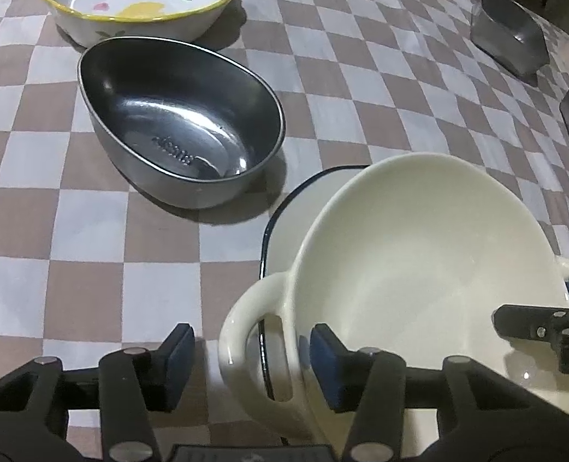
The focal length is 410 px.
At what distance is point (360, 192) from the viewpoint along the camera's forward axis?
17.1 centimetres

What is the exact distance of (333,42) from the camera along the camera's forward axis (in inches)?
12.34

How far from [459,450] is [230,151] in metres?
0.201

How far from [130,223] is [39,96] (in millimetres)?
110

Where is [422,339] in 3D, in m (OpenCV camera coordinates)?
(0.071, 0.055, 0.196)

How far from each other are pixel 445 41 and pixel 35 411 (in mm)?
456

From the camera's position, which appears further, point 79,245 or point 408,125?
point 408,125

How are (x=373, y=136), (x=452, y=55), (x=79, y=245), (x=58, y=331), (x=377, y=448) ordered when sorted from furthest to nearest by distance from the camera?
(x=452, y=55) > (x=373, y=136) > (x=79, y=245) > (x=58, y=331) > (x=377, y=448)

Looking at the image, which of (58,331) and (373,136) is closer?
(58,331)

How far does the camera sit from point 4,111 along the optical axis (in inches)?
7.87

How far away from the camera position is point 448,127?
311 mm

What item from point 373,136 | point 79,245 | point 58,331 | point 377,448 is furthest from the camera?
point 373,136

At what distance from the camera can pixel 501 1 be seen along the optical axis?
42.9cm

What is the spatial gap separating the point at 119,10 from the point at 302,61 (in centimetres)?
14.3

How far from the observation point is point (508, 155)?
0.327 m

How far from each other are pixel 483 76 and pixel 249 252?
33.5 centimetres

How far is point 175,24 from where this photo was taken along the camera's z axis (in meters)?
0.221

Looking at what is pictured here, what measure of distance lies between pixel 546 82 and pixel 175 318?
21.20 inches

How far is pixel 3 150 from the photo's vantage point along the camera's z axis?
190 mm

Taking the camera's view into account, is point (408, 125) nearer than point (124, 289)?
No

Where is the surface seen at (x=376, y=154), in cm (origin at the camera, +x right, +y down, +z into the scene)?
(6.3, -5.2, 27.1)

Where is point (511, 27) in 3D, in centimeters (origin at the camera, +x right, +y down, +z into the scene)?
(31.8, -27.9, 44.8)

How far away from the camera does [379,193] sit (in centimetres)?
18.0
